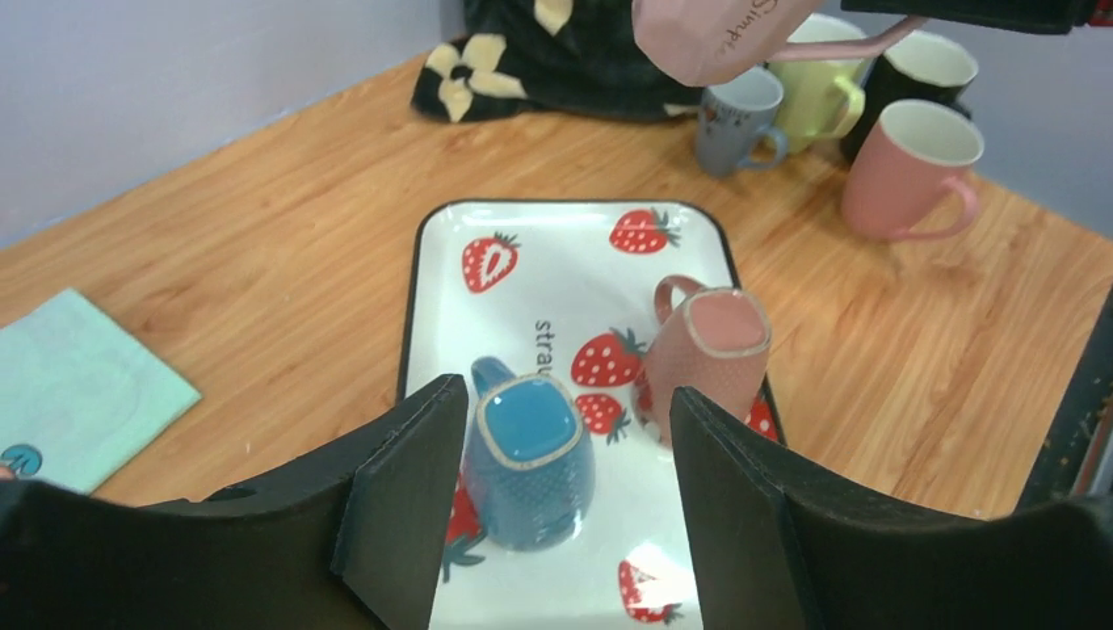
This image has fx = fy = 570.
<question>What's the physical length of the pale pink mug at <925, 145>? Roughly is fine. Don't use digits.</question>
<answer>Twelve centimetres.</answer>
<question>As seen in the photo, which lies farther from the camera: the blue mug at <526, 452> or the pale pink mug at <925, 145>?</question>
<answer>The pale pink mug.</answer>
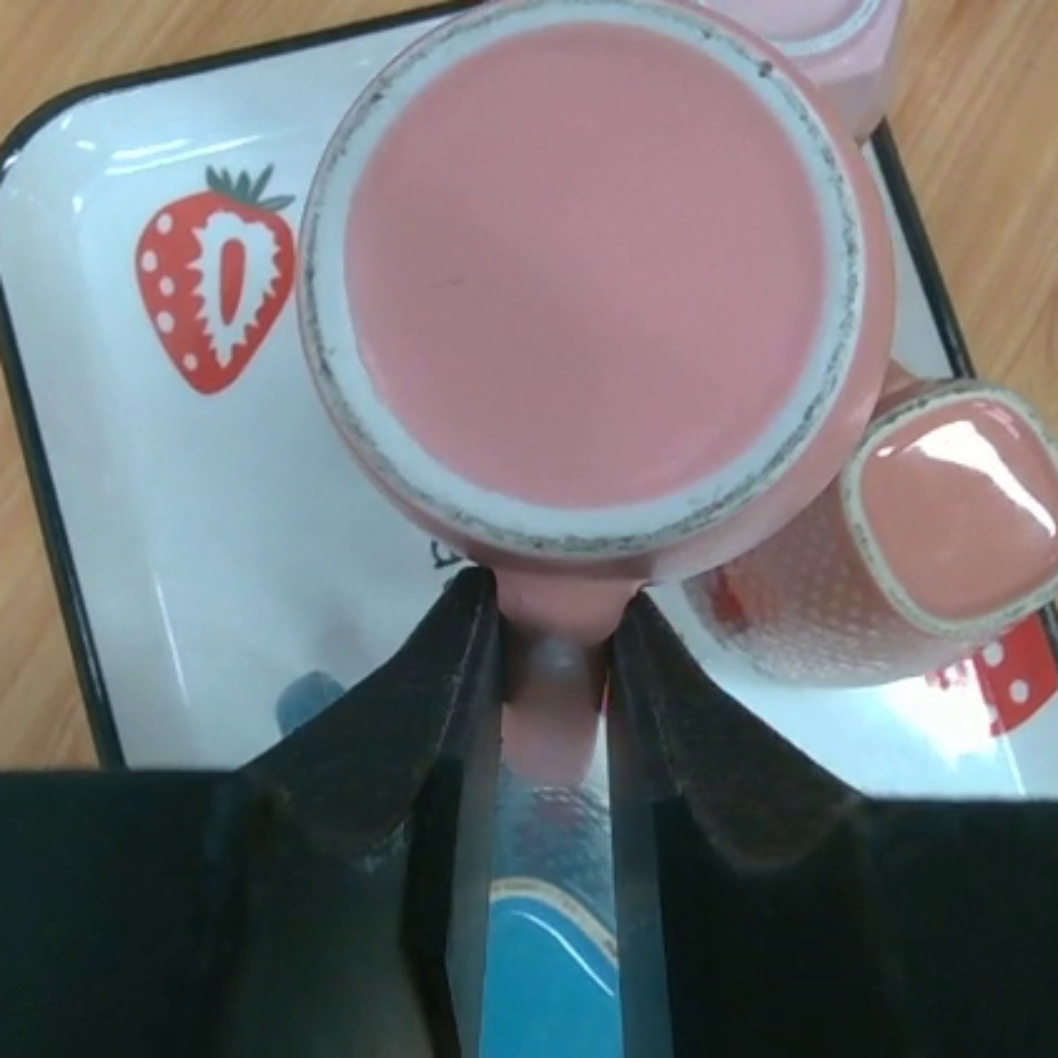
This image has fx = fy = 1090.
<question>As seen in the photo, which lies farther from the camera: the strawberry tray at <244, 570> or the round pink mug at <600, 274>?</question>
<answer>The strawberry tray.</answer>
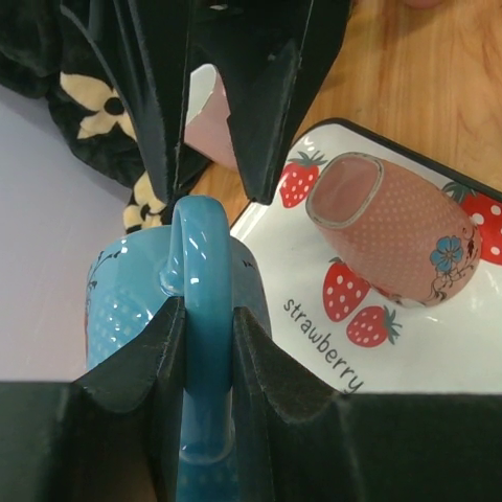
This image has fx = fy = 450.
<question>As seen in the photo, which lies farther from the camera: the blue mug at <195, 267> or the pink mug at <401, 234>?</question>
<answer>The pink mug.</answer>
